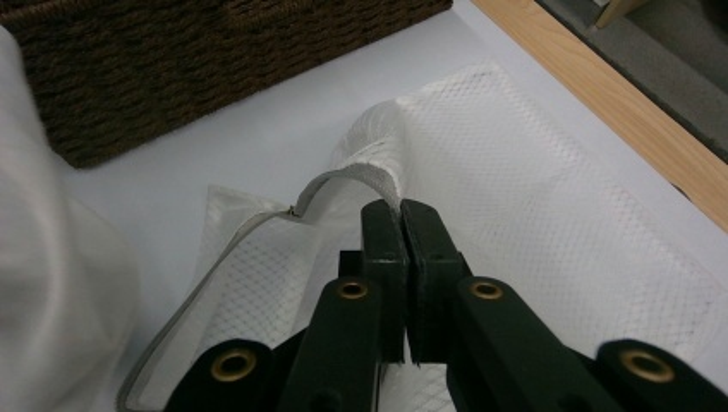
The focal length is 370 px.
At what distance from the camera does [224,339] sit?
0.241m

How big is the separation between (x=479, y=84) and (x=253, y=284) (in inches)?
10.15

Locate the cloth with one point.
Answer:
(52, 284)

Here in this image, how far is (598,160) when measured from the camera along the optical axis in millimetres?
311

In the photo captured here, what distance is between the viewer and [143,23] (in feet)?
0.734

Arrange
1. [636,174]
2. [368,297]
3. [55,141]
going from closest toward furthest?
[368,297]
[55,141]
[636,174]

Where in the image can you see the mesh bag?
(515,172)

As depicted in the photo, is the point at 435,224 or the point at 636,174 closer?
the point at 435,224

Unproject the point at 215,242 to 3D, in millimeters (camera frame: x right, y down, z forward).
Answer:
(-106, 27, 267)

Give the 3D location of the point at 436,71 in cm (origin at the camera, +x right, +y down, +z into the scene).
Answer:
(6.9, -12.5, 34.8)

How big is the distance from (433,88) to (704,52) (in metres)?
1.465

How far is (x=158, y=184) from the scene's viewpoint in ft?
0.932

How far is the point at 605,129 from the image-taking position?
0.330 meters

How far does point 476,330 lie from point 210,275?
0.747 ft

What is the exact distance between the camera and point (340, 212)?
269 mm

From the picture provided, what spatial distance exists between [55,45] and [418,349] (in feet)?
0.830

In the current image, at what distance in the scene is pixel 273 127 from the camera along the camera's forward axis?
1.022 feet

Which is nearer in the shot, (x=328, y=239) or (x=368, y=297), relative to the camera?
(x=368, y=297)

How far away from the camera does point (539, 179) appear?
0.301 meters
